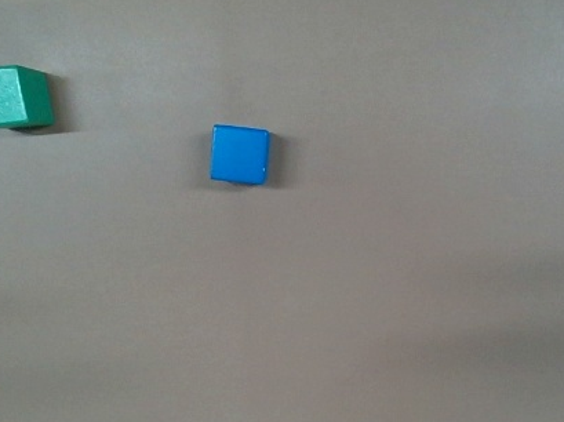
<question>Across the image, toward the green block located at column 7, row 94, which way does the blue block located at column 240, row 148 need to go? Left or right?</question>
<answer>left</answer>
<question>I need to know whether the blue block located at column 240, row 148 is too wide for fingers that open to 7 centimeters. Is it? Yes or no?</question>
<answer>no</answer>
